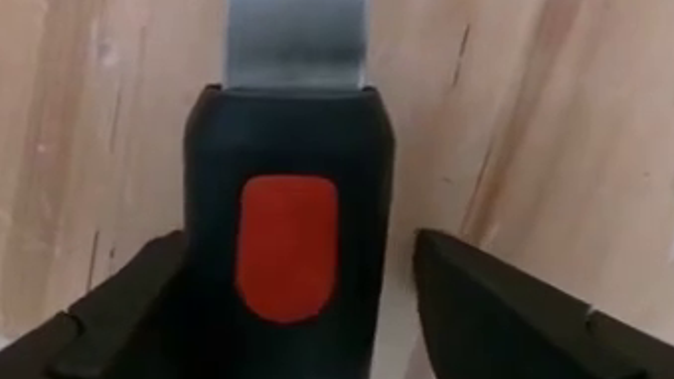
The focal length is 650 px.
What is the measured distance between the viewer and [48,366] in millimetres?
61

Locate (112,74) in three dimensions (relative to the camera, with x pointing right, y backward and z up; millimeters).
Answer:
(-35, -97, 18)

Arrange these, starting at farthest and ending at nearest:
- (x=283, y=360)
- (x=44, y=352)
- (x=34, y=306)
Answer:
(x=34, y=306) > (x=283, y=360) > (x=44, y=352)

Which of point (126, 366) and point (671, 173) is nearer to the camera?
point (126, 366)

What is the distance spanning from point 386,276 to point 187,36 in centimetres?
5.2

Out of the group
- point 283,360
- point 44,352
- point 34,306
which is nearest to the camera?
point 44,352

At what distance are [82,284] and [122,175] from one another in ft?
0.069

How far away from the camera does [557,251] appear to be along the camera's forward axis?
113 millimetres

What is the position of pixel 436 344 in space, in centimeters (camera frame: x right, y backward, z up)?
(1.4, -9.9, -2.3)

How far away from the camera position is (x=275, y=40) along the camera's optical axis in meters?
0.078

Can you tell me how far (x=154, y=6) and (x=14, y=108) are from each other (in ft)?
0.092

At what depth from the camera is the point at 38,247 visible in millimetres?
103

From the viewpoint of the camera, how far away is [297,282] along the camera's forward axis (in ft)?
0.262

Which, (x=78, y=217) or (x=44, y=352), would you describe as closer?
(x=44, y=352)

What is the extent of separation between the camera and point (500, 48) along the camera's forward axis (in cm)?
10.2

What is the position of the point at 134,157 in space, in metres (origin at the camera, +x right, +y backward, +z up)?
(-0.033, -0.101, 0.005)

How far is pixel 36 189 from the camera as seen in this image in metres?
0.101

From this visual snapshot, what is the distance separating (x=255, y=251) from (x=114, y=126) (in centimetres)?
3.8

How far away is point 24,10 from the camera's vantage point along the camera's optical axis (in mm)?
93

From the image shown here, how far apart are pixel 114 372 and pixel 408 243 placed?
0.195ft

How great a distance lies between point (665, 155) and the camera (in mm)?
110

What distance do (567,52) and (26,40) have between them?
0.276 ft

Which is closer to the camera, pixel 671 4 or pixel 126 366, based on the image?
pixel 126 366
